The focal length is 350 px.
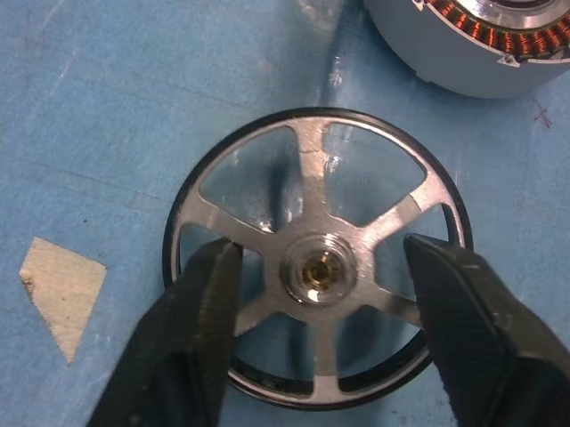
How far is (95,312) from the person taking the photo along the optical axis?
10.6 centimetres

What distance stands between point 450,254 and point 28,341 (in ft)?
0.389

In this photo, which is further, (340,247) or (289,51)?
(289,51)

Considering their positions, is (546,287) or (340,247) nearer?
(340,247)

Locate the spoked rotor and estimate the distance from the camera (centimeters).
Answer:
[316,266], 9.4 centimeters

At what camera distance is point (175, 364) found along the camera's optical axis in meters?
0.061

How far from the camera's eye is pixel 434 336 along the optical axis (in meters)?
0.084

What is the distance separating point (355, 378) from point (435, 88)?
11.0 cm

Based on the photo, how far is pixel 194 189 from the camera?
0.323 feet

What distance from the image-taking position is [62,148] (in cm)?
11.3

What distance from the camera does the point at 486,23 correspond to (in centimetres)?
11.4

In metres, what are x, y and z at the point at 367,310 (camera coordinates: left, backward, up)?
(-0.026, -0.113, -0.030)

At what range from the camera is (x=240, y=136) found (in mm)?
105

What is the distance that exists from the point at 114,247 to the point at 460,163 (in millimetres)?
125

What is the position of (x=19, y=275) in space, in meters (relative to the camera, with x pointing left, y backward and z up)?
(0.081, -0.105, -0.017)

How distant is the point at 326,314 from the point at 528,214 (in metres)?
0.095

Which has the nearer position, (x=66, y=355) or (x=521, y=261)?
(x=66, y=355)

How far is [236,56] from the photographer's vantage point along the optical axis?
4.98 inches
